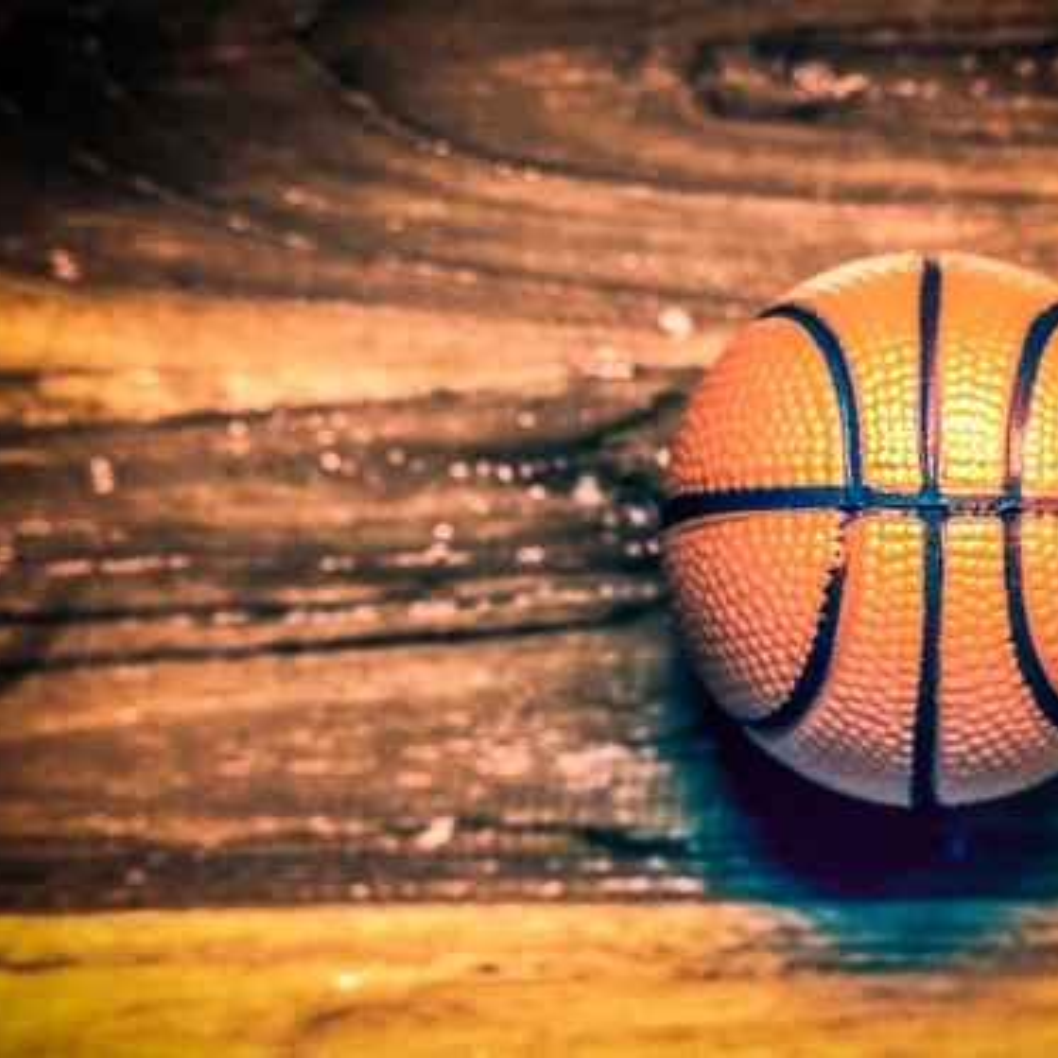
[request] Compute the depth of the orange basketball near column 928, row 531 in camera coordinates. In centimetres, please.
[reply] About 20.6 centimeters
